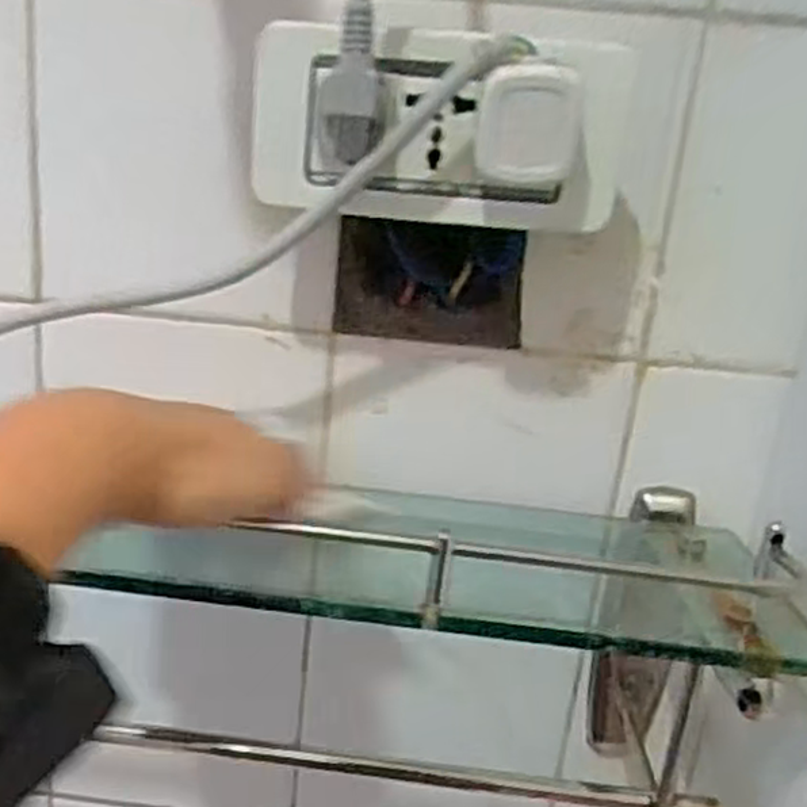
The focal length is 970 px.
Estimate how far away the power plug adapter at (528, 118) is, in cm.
38.6
